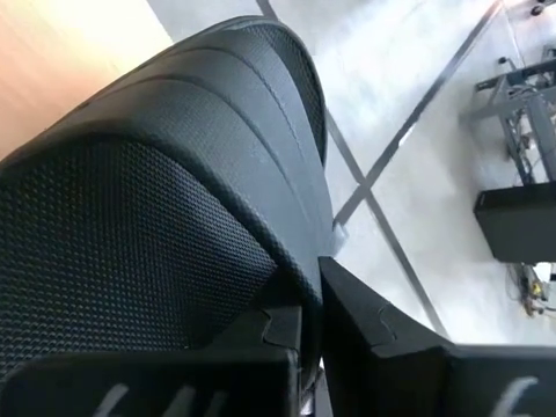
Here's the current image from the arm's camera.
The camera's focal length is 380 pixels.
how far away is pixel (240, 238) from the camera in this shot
approximately 4.5 inches
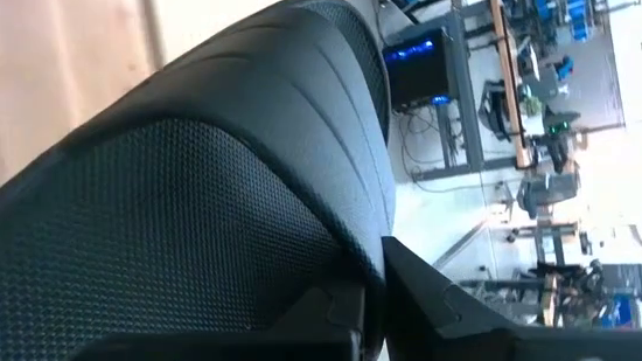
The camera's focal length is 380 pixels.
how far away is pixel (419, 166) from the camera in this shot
approximately 120.3 inches
